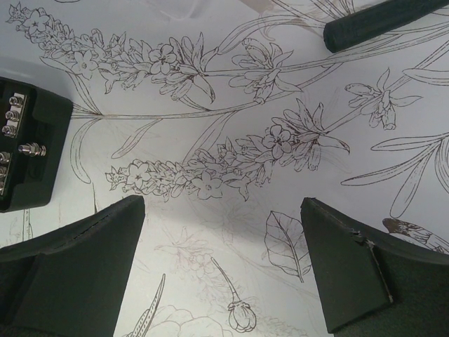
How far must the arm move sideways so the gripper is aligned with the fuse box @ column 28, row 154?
13.1 cm left to line up with the fuse box @ column 28, row 154.
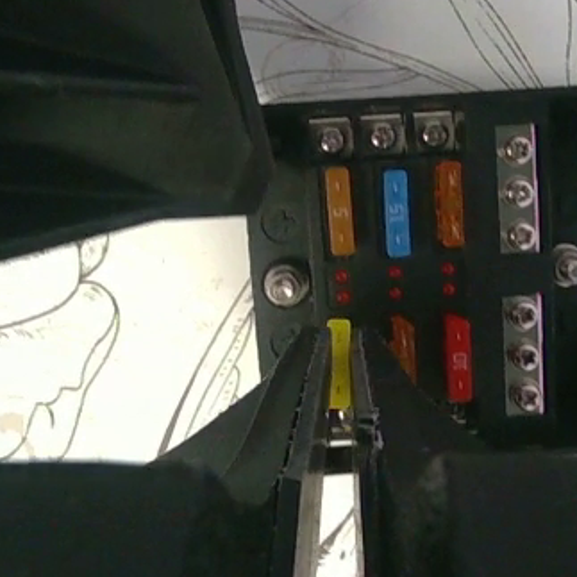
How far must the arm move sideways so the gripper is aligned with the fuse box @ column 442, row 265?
2.7 cm right to line up with the fuse box @ column 442, row 265.
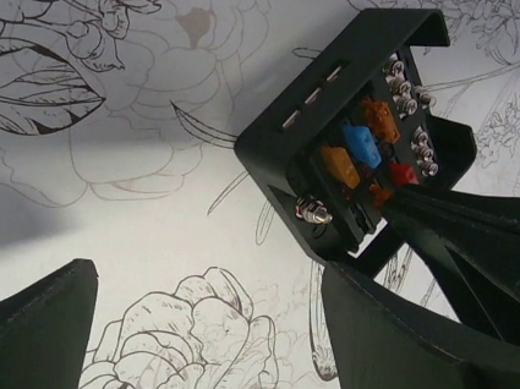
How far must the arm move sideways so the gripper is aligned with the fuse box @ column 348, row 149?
5.8 cm right to line up with the fuse box @ column 348, row 149.
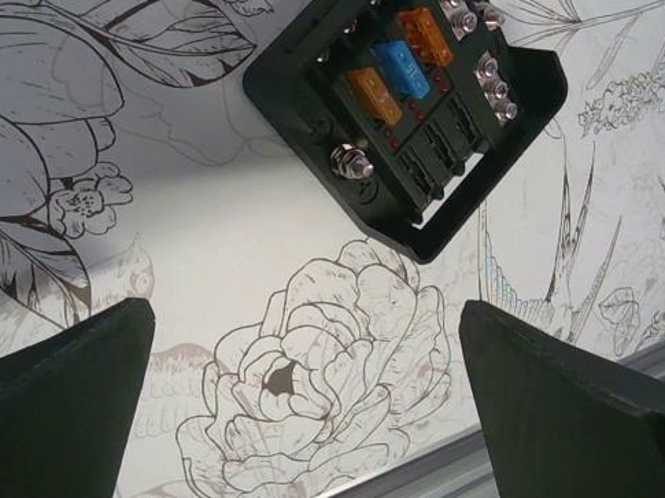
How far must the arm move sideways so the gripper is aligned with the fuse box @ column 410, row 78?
3.6 cm right to line up with the fuse box @ column 410, row 78.
